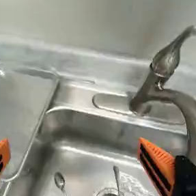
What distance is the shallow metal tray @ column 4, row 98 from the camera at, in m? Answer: 0.453 metres.
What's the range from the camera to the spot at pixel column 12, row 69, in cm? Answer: 50.3 centimetres.
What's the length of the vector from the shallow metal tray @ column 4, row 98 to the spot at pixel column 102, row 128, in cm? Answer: 31.1 centimetres.
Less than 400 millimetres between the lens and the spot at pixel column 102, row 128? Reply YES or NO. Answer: NO.
